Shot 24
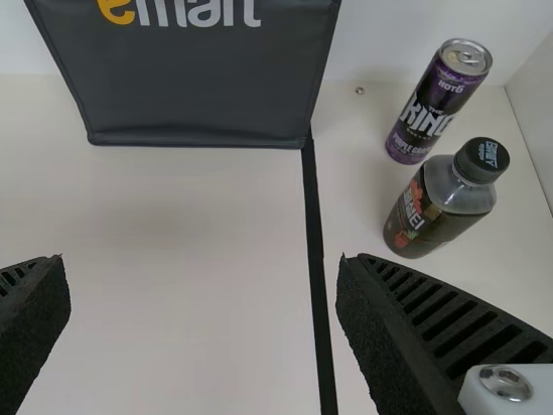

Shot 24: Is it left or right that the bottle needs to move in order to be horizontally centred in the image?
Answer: left
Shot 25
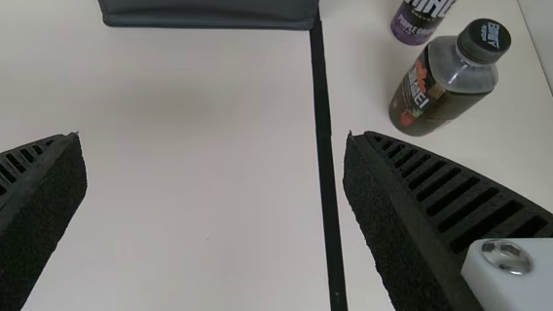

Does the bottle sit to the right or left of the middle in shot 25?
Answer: right
